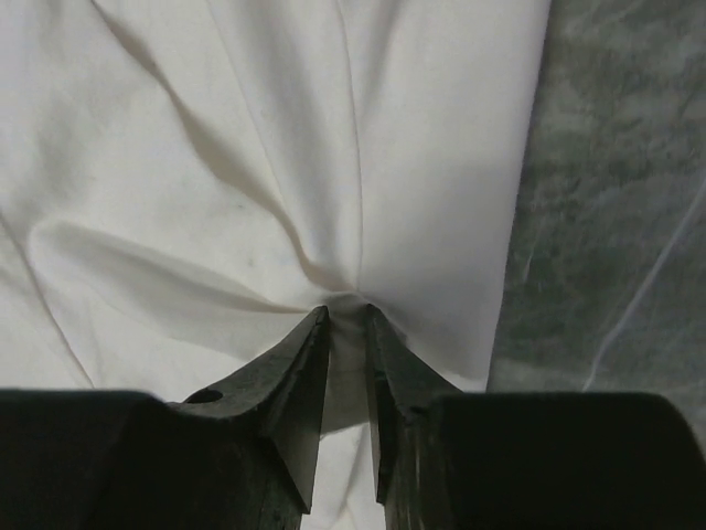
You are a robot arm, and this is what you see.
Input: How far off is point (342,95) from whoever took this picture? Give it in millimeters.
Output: I'd say 122 millimeters.
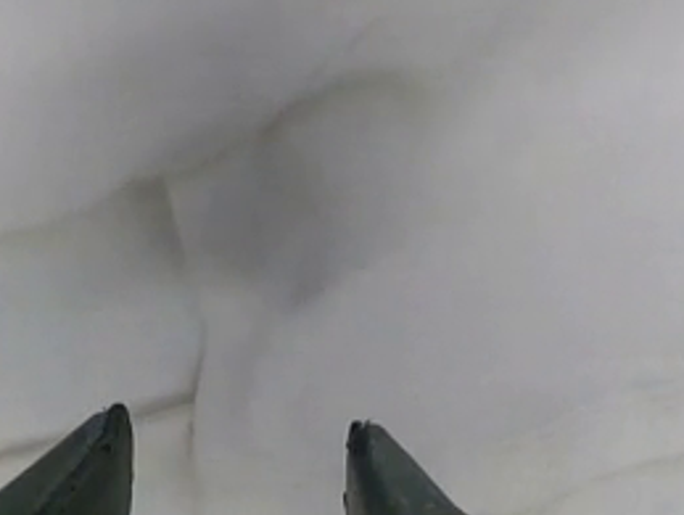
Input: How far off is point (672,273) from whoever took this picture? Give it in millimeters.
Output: I'd say 263 millimeters.
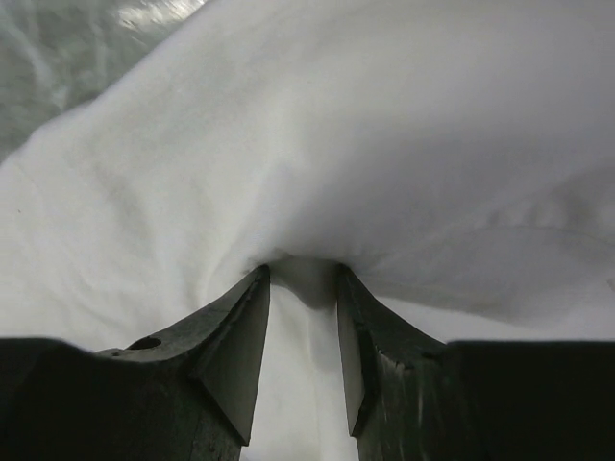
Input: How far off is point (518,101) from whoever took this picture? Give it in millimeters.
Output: I'd say 110 millimeters.
